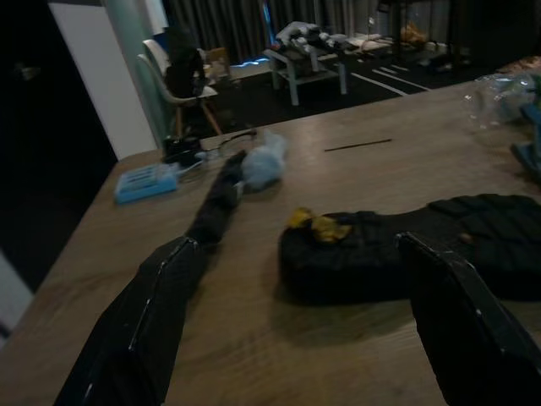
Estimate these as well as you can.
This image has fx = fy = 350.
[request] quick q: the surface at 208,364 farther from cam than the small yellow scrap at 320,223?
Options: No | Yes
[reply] No
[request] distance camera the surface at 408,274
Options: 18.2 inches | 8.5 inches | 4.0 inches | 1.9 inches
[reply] 4.0 inches
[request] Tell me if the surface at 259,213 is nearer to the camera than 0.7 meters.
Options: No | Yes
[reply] Yes
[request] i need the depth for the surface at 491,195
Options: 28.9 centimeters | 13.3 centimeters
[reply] 28.9 centimeters
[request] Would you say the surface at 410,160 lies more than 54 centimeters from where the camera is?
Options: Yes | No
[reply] No
